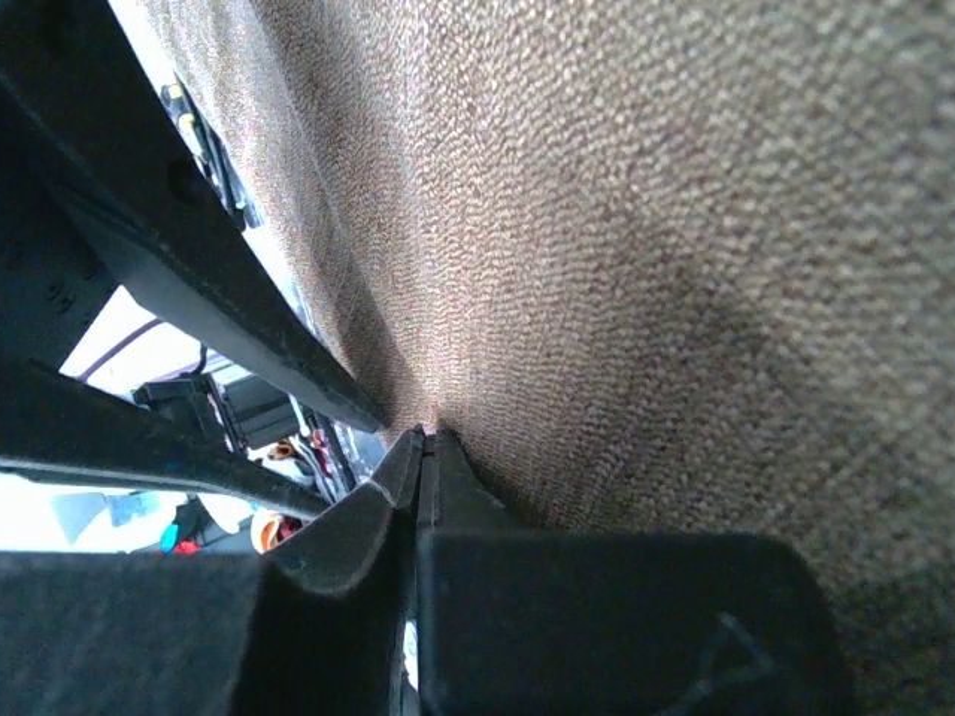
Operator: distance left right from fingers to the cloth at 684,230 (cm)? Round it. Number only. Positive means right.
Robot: 3
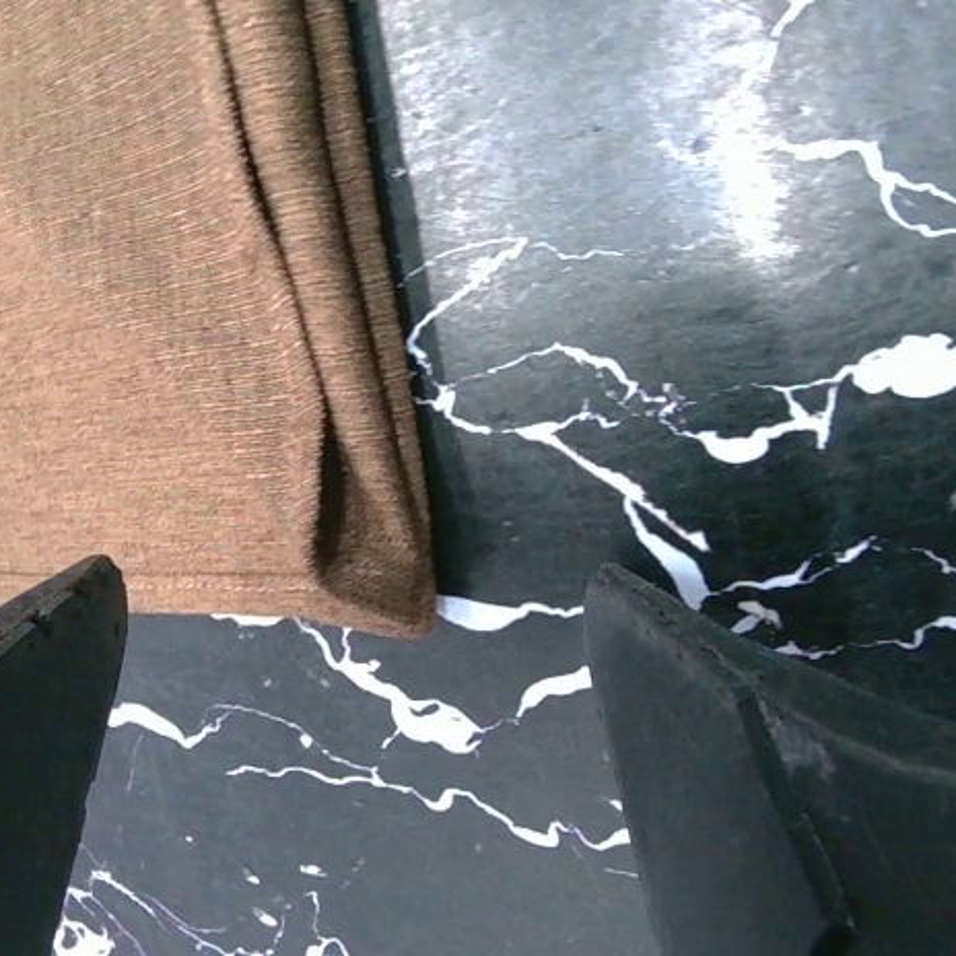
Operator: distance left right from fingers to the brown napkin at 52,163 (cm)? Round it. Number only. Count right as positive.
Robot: -7
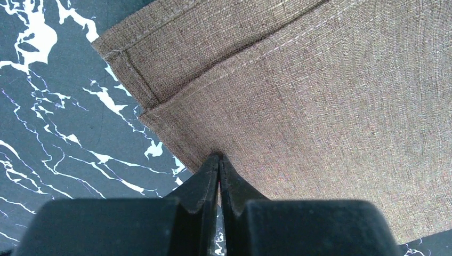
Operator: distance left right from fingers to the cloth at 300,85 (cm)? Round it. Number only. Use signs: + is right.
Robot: 4
